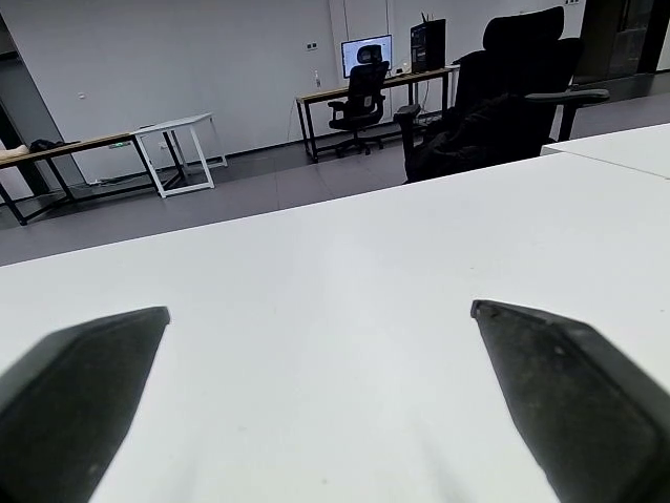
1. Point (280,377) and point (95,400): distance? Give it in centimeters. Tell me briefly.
About 12.5 centimeters, straight-line.
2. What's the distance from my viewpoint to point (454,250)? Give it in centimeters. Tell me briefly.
About 27.3 centimeters from the camera.
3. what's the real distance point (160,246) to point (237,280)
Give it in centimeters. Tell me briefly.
Somewhere around 15.7 centimeters.
